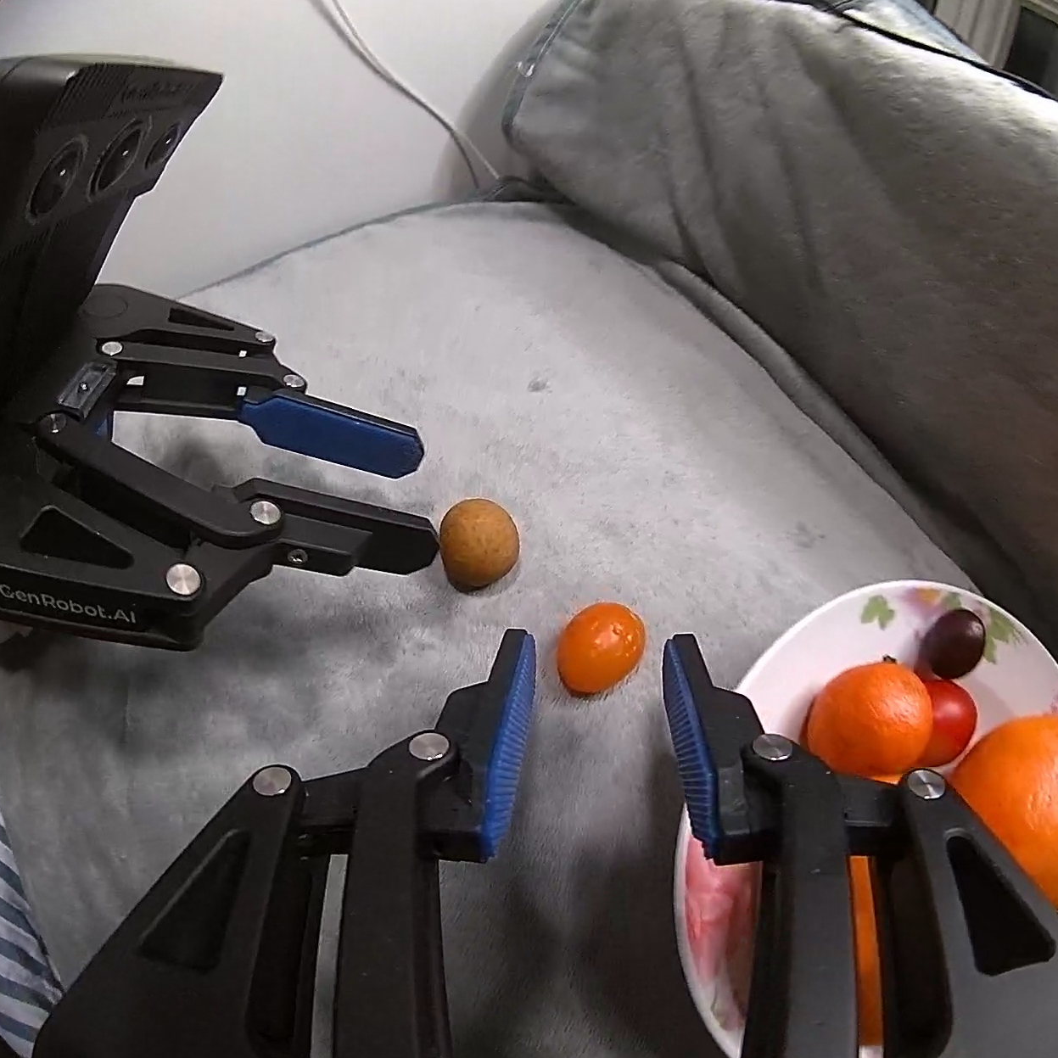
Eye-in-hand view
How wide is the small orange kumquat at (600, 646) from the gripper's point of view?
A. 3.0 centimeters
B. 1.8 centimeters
A.
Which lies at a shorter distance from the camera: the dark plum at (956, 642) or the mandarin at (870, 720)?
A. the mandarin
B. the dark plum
A.
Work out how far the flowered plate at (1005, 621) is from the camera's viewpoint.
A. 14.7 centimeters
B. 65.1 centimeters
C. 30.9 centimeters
A.
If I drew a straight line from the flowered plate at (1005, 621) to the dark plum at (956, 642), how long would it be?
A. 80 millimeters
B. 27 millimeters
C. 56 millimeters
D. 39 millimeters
D.
